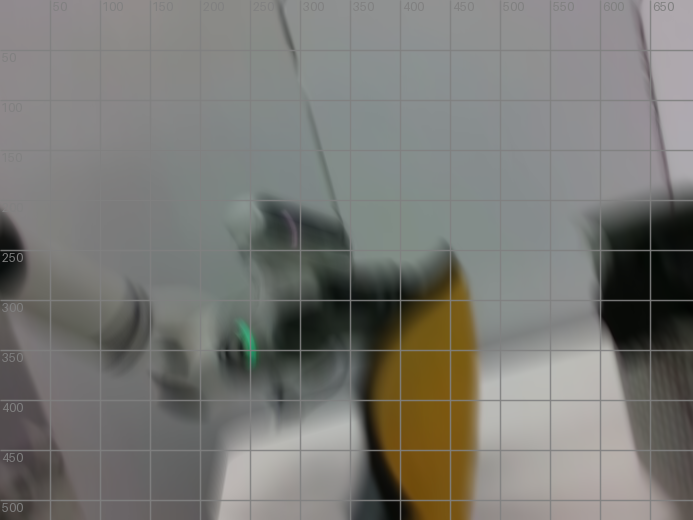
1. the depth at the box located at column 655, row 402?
The depth is 452 millimeters.
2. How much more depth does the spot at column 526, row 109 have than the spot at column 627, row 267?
By about 388 millimeters.
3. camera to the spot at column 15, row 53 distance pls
704 millimeters, roughly.
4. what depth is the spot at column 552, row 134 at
809 millimeters.
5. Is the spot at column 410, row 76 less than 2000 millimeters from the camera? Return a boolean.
True
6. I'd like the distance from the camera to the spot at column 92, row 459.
I'd estimate 807 millimeters.
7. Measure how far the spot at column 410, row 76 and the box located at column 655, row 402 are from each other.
Roughly 466 millimeters in a straight line.
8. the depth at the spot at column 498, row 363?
856 millimeters.
